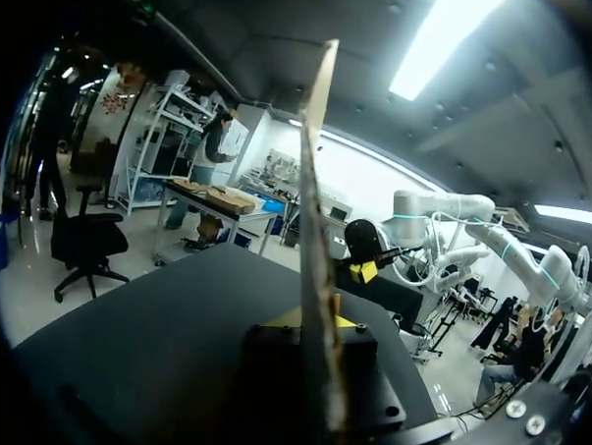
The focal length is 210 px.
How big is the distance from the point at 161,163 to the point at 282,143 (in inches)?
122.45

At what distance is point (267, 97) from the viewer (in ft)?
13.976

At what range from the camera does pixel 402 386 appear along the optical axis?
298 mm

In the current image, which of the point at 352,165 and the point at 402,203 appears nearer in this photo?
the point at 402,203

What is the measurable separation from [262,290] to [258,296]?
0.126 ft

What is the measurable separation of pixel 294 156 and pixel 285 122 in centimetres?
97.0

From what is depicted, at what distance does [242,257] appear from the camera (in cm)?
71.0

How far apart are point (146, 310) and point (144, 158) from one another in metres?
2.714

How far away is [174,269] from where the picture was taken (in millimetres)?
451

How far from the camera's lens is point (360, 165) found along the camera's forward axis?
4.639 meters

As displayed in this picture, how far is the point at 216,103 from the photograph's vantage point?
2890mm

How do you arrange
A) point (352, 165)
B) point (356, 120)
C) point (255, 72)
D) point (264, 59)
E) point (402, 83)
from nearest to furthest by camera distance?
point (402, 83) → point (264, 59) → point (255, 72) → point (356, 120) → point (352, 165)

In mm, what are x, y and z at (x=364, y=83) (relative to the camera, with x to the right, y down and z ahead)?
(1135, -2423, 2839)

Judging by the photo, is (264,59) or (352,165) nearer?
(264,59)

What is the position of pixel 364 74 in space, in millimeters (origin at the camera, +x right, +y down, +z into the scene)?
(1050, -2415, 2556)

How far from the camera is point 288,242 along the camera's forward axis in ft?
12.350

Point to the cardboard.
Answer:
(314, 188)

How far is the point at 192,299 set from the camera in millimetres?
386
